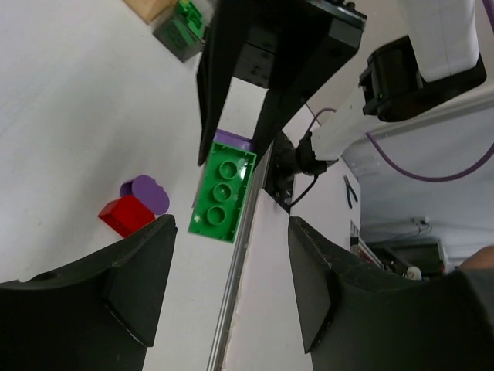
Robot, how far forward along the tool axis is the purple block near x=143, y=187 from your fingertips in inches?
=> 6.8
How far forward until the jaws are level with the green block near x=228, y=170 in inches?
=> 2.5
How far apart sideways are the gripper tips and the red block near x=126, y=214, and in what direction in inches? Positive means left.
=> 5.4
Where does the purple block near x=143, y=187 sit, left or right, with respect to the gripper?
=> left
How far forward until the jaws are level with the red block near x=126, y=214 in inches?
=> 5.1
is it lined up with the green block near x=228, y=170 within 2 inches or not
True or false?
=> True
